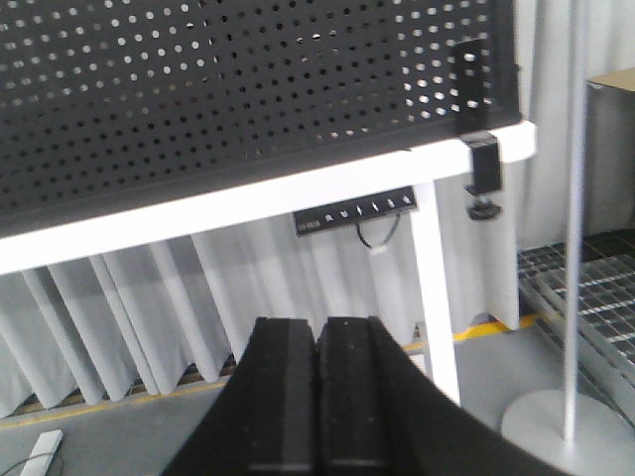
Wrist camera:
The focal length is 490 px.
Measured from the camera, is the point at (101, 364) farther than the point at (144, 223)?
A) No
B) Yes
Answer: B
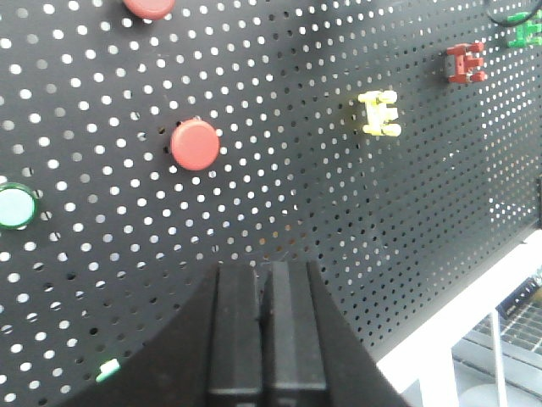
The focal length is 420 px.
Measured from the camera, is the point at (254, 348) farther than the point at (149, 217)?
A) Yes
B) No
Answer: B
